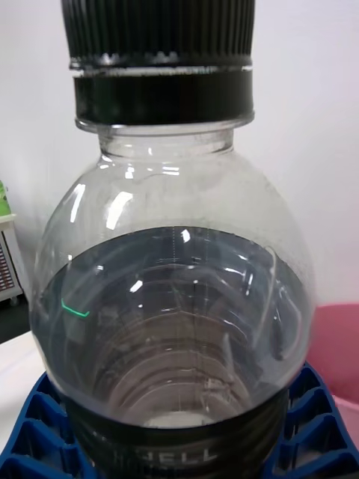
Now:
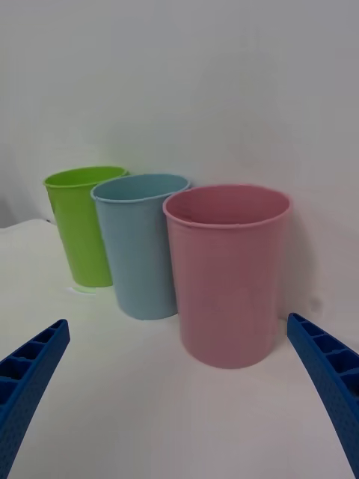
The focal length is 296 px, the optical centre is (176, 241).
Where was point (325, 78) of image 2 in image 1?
out of view
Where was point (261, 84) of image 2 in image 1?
out of view
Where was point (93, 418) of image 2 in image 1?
out of view
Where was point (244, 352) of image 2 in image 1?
out of view
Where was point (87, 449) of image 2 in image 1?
out of view
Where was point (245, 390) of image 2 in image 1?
out of view
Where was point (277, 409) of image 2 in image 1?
out of view
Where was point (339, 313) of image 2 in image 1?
out of view
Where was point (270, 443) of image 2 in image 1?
out of view
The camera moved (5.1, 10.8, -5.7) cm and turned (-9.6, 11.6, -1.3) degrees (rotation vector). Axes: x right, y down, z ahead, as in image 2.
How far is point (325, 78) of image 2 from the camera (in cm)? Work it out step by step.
In image 1: out of view, so can't triangulate
Estimated depth ≈ 33.4 cm
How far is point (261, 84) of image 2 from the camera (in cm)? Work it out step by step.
In image 1: out of view, so can't triangulate
Estimated depth ≈ 38.2 cm
